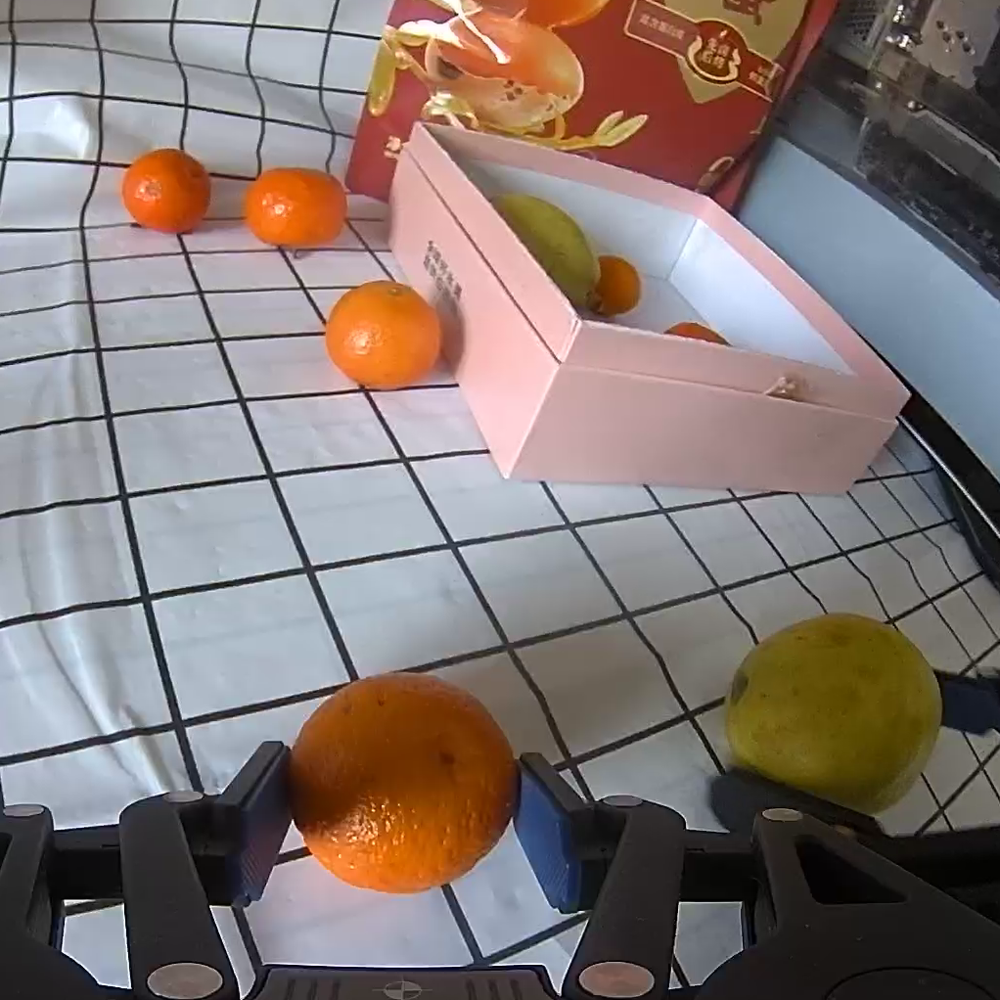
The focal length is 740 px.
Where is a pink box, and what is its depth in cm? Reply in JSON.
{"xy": [568, 394], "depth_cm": 22.8}
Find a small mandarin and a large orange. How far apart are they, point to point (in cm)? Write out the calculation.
Small mandarin: pixel (165, 191), depth ≈ 29.2 cm
Large orange: pixel (399, 765), depth ≈ 12.8 cm
Gap across the image ≈ 24.2 cm
Depth gap = 29.2 - 12.8 = 16.4 cm
Total distance = √(gap across the image² + depth gap²) = √(24.2² + 16.4²) = 29.2 cm
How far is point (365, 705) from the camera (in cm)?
13.6
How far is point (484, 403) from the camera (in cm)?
26.5
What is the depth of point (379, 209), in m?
0.385
